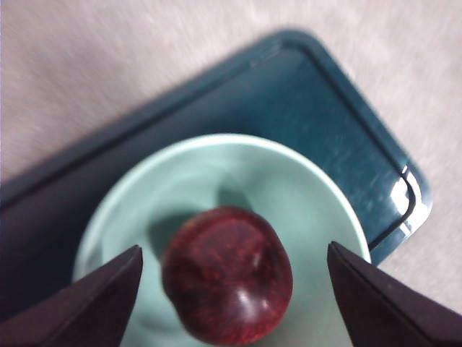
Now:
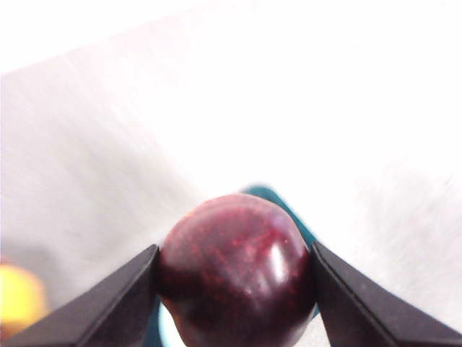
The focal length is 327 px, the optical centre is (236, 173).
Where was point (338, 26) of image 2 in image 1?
out of view
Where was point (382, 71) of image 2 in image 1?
out of view
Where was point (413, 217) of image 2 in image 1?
out of view
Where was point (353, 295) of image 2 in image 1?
on the gripper
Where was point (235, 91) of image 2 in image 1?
out of view
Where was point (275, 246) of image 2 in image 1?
moved
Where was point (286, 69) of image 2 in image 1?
out of view
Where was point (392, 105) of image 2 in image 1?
out of view
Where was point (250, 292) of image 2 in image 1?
moved
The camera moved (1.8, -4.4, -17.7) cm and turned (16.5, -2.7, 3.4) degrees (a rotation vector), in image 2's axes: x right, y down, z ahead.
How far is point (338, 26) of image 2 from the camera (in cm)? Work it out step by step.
In image 1: out of view, so can't triangulate
Depth ≈ 60.5 cm
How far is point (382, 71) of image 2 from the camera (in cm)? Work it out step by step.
In image 1: out of view, so can't triangulate
Depth ≈ 56.7 cm
